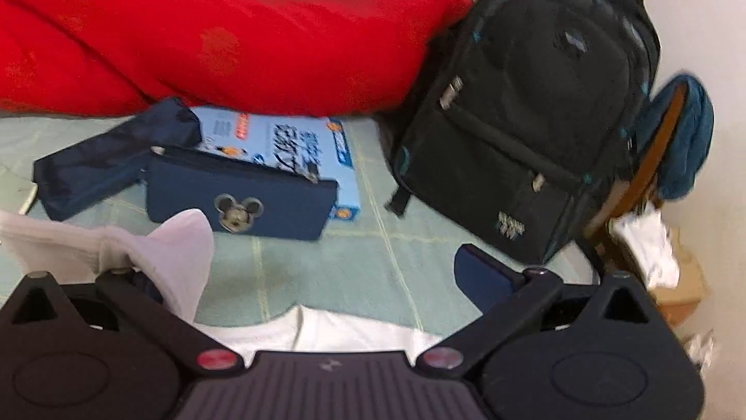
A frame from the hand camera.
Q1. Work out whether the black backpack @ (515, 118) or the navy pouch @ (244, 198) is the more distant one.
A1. I think the black backpack.

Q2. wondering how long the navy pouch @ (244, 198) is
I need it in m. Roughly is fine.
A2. It's 0.19 m long.

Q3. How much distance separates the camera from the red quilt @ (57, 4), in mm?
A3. The depth is 358 mm.

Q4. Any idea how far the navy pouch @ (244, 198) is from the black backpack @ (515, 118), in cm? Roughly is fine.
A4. Just about 35 cm.

